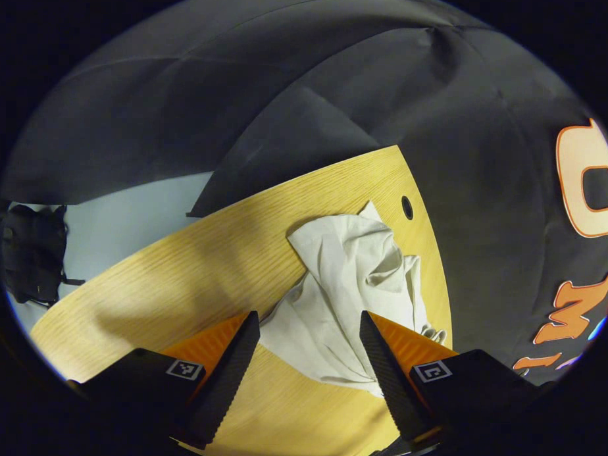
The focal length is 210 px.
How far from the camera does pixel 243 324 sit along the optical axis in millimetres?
117

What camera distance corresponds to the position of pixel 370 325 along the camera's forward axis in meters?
0.117

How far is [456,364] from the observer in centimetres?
5.4

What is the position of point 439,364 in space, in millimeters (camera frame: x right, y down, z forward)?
(59, 68, 58)

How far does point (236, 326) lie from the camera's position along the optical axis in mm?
113

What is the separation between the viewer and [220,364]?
7.1 cm

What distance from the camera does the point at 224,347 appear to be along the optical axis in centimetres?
8.7

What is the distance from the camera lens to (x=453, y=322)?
0.351 m

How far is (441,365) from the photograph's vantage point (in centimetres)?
5.7

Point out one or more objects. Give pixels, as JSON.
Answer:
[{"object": "wooden table", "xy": [186, 275]}, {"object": "trousers", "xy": [351, 287]}]

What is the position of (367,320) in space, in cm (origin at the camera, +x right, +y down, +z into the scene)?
(4.2, 7.1, 12.4)
